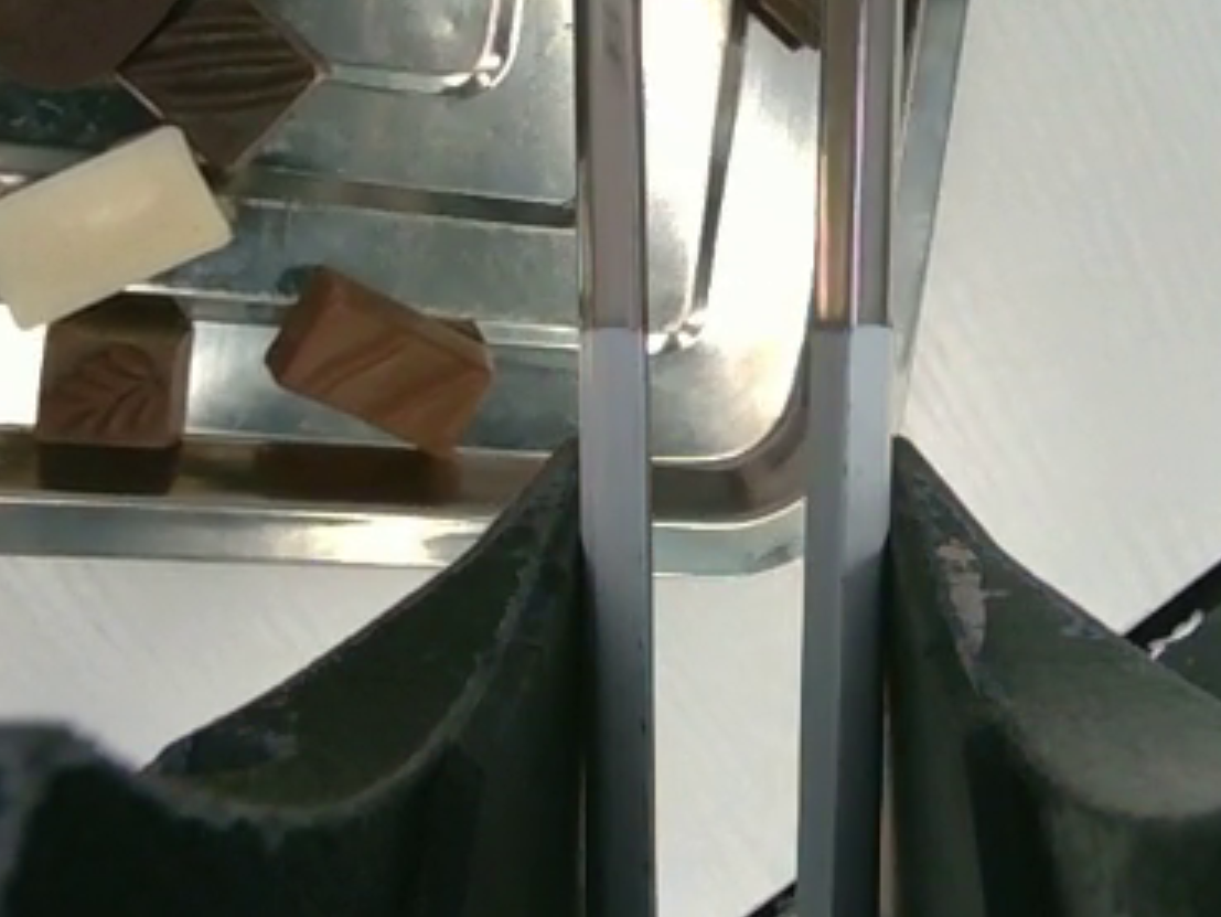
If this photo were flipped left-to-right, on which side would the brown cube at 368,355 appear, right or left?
Right.

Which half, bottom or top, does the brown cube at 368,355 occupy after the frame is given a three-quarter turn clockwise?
Bottom.

